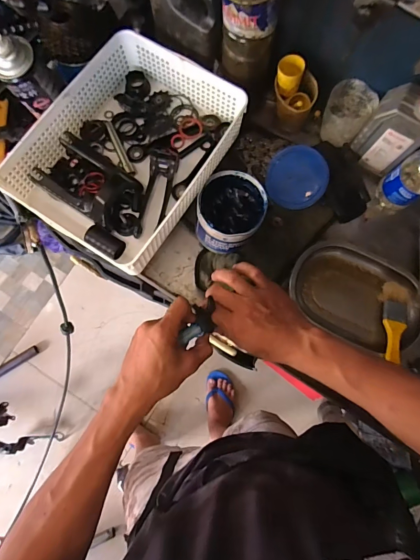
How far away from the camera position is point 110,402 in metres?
0.40

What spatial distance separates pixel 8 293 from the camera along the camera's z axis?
1425 mm

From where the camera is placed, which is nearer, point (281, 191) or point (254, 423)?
point (281, 191)

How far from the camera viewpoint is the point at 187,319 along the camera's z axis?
427 mm

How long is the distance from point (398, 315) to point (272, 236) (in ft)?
0.77

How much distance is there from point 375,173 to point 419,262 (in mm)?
166

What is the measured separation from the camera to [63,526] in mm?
349

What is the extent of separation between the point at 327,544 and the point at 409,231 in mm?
504

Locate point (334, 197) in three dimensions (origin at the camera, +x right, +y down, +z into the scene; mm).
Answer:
(209, -139, 593)

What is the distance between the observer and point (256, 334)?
16.79 inches

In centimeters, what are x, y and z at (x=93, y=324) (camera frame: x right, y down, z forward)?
(-46.8, 17.9, 141.6)

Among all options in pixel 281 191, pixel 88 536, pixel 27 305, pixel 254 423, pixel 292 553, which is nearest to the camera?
pixel 292 553

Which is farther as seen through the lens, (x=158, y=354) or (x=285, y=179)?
(x=285, y=179)

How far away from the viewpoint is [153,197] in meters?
0.57

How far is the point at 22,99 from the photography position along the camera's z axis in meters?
0.52

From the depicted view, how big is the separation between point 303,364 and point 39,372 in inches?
49.72

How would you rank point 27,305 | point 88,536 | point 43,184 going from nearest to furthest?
1. point 88,536
2. point 43,184
3. point 27,305

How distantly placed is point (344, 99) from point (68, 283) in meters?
1.16

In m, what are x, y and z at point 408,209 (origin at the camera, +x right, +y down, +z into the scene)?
(0.340, -0.120, 0.603)

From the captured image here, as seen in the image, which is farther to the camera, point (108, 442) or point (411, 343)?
point (411, 343)

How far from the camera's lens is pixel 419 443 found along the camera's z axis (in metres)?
0.37

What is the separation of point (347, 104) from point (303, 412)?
1090mm

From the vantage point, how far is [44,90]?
51.5 cm
